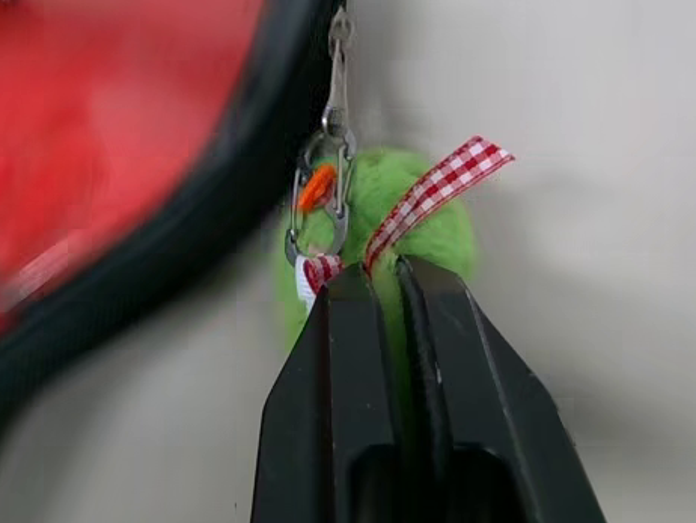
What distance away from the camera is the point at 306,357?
7.1 centimetres

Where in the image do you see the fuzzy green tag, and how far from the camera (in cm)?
[416,207], 9.6 cm

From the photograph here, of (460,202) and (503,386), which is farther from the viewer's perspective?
(460,202)

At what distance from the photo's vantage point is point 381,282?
9.2 cm

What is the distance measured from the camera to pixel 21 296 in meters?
0.105

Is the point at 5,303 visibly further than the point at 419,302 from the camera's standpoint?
Yes

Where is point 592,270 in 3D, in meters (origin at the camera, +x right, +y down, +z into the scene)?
(0.042, 0.001, 0.104)

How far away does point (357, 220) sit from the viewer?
10.0 centimetres

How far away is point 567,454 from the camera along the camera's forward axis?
0.063 meters

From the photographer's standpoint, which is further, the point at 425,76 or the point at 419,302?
the point at 425,76

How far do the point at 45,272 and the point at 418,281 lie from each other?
0.070m

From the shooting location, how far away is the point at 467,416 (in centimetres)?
6.4

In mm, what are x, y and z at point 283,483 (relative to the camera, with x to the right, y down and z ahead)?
(-6, 22, 60)

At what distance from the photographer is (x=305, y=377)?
2.71 inches

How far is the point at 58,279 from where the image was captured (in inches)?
4.19

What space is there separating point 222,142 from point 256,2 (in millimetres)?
31

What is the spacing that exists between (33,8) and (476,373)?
13.4 centimetres

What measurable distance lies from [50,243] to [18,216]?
0.012 metres
